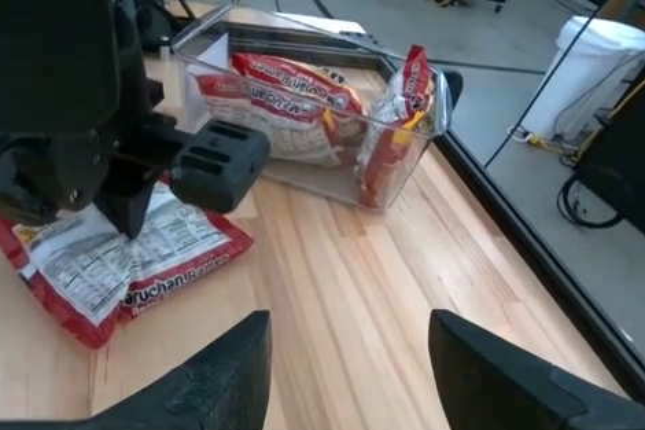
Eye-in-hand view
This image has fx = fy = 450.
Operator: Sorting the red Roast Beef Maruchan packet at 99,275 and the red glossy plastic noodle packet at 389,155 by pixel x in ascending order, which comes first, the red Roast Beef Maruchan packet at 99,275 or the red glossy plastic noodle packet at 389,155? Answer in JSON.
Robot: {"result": "the red Roast Beef Maruchan packet"}
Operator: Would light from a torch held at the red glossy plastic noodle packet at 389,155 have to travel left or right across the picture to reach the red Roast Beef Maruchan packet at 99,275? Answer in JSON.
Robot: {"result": "left"}
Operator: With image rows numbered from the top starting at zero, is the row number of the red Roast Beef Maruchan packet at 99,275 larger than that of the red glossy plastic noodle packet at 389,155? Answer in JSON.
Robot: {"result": "yes"}
